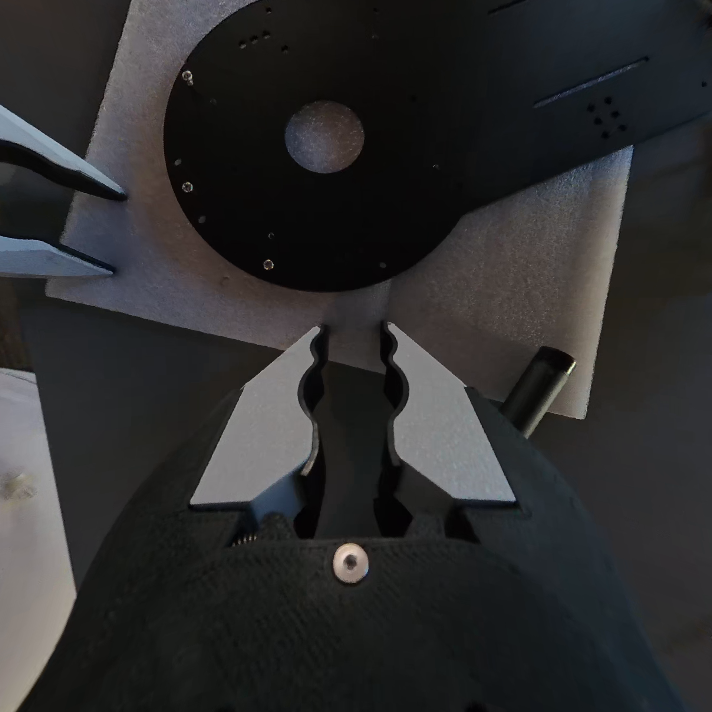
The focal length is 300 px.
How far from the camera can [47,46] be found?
16.6 cm

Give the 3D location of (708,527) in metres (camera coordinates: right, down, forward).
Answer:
(0.173, 0.084, 0.147)

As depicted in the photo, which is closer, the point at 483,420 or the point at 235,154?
the point at 483,420

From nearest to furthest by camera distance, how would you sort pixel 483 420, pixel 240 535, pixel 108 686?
pixel 108 686 < pixel 240 535 < pixel 483 420

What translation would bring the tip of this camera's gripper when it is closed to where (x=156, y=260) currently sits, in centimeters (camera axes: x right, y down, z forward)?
(-10.2, -3.6, 0.2)

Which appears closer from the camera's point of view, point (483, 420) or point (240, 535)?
point (240, 535)

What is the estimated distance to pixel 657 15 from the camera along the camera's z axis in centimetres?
15.9

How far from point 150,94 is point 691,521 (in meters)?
0.35

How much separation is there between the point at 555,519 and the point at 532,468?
1.2 cm

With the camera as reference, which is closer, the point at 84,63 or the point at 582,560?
the point at 582,560

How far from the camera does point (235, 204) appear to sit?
0.491ft

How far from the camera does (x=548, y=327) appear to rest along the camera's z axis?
5.89 inches

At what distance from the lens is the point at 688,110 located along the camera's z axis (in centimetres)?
15.6

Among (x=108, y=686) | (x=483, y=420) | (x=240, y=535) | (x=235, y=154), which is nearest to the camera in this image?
(x=108, y=686)

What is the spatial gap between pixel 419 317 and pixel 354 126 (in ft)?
0.34

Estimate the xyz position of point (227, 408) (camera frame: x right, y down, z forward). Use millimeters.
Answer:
(-38, 16, 88)

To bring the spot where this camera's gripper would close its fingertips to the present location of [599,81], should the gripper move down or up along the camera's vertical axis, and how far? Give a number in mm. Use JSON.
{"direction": "up", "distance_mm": 130}

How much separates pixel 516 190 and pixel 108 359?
0.23 meters

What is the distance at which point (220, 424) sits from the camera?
83 mm

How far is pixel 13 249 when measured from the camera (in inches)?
4.89

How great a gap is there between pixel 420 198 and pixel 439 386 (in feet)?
0.34

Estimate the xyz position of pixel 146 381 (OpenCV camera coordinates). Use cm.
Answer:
(-10.8, 1.3, 15.4)

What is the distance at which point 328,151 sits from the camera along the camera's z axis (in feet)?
0.50

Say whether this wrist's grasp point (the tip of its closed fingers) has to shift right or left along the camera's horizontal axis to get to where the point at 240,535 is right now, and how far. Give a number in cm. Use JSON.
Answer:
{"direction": "left", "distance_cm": 2.2}

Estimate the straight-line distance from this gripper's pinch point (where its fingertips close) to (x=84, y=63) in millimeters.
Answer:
210

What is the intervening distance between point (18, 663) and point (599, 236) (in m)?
0.36

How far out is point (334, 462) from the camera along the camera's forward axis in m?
0.15
